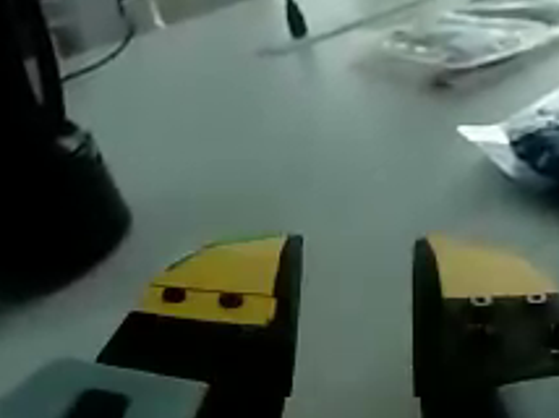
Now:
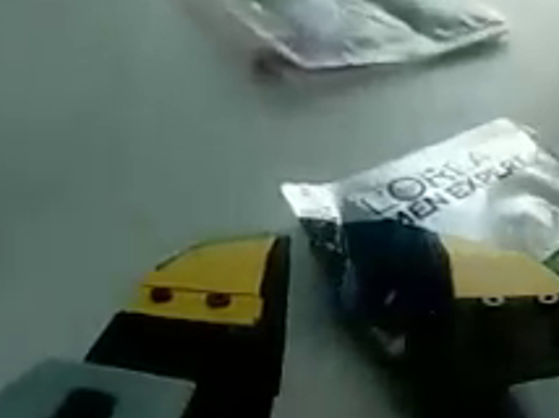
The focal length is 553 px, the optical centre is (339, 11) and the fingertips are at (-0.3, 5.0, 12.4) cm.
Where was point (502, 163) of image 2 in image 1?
out of view
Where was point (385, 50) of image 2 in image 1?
[527, 42]
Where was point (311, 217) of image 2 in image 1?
[487, 141]
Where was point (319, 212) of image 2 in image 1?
[492, 138]
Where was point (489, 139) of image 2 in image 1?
out of view
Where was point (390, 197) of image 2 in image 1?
[540, 116]
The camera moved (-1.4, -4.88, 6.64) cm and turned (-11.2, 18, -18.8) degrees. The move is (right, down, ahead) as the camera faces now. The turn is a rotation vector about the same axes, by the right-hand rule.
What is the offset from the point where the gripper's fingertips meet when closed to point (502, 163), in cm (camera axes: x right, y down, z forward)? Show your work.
In image 1: out of view, so can't triangulate
Depth by eye ≈ 19.2 cm
Right of the camera ≈ 6.0 cm
Down from the camera ≈ 5.6 cm
From the fingertips = (right, down, depth) − fingertips = (6.0, 5.6, 19.2) − (-0.3, 5.0, 12.4) = (6.3, 0.6, 6.8) cm
Would closing now pinch that exact spot? no
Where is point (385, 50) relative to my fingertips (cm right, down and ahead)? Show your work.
In image 1: (527, 42)
Lens distortion: small
Without the rotation = (527, 42) rotated by (11.2, -18, 18.8) degrees = (347, -36)
Parallax in y = -36 − 50 = -86 px
Pixels from centre = -36 − 11 = -47 px
Depth = (focal length × move down − pixels from centre × move ahead) / parallax = (553 × (-4.88) − (-47) × 6.64) / (-86) = (-2698.64 − (-312.08)) / (-86) = -2386.56 / (-86) = 27.8 cm
Right of the camera = (x − centre x) × depth / focal length = (385 − 339) × 27.8 / 553 = 2.3 cm
Down from the camera = (y − centre y) × depth / focal length = (50 − 11) × 27.8 / 553 = 2.0 cm
From the fingertips = (right, down, depth) − fingertips = (2.3, 2.0, 27.8) − (-0.3, 5.0, 12.4) = (2.6, -3.0, 15.4) cm
Would closing now pinch that exact spot? no
